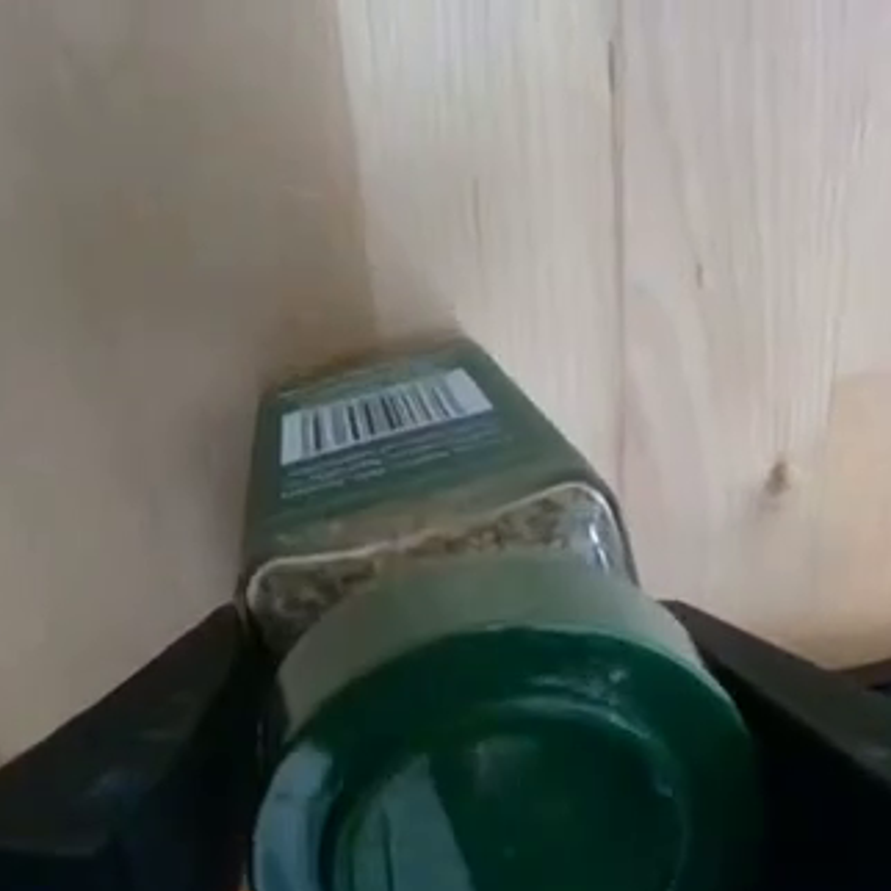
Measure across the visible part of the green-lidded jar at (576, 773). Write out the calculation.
Actual size ≈ 4.0 cm
Endpoints: (275, 773), (754, 773)
Size in the image = 754 - 275 = 479 px
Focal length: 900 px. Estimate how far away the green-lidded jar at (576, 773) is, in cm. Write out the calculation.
Distance = focal length × actual size / size in the image = 900 × 4.0 / 479 = 7.5 cm
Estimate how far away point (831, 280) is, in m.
0.175
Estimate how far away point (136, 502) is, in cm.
17.3
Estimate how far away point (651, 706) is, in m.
0.072
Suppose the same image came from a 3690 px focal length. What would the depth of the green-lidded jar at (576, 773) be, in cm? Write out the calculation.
Distance = focal length × actual size / size in the image = 3690 × 4.0 / 479 = 30.8 cm
